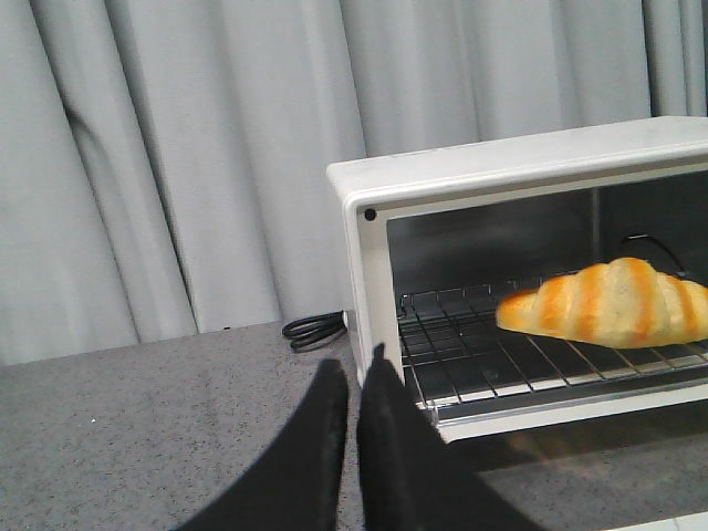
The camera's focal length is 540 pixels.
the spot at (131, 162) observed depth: 0.620 m
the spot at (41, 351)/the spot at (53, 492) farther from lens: the spot at (41, 351)
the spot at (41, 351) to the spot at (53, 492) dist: 0.303 m
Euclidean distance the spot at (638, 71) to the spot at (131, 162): 0.637 m
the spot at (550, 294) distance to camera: 0.378 m
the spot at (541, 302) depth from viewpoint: 0.378 m
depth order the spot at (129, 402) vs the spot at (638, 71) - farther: the spot at (638, 71)
